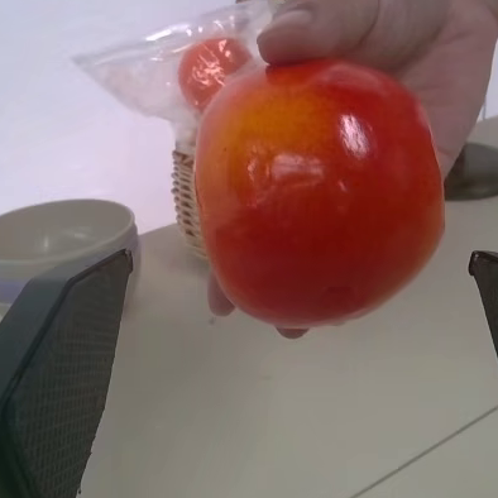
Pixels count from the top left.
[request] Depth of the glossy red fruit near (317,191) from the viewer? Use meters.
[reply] 0.102 m
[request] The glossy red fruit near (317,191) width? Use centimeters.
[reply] 5.5 cm
